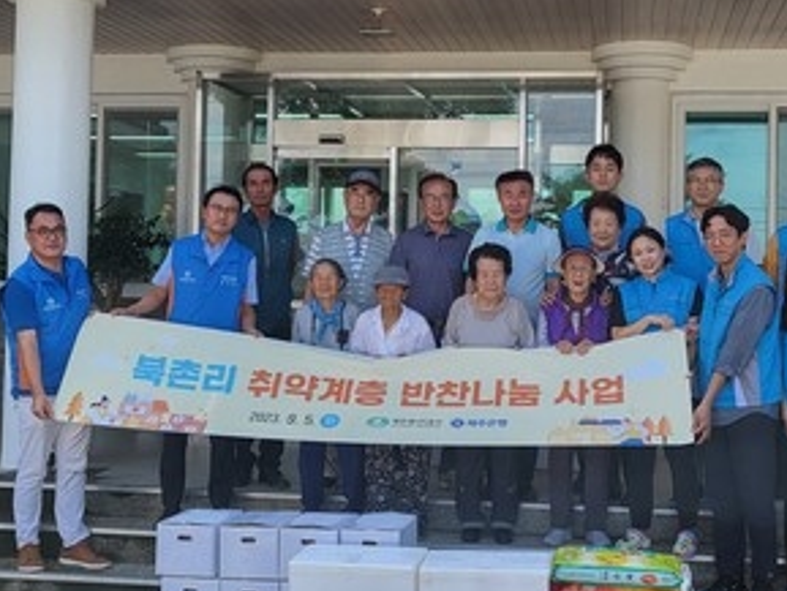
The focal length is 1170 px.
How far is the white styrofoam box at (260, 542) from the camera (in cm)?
458.2
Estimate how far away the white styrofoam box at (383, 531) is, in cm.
462.1
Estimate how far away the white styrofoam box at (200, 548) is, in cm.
459.4
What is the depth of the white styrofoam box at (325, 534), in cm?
456.6
